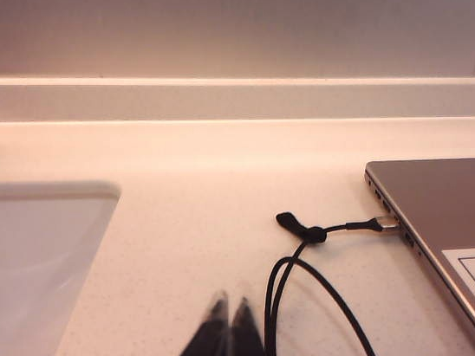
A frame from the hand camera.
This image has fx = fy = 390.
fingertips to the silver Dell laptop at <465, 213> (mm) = 261
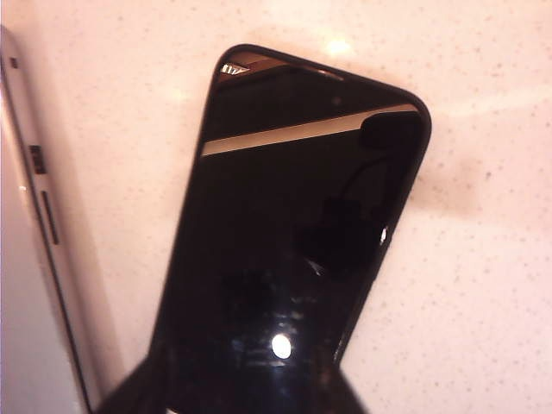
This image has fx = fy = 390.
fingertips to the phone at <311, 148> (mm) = 77
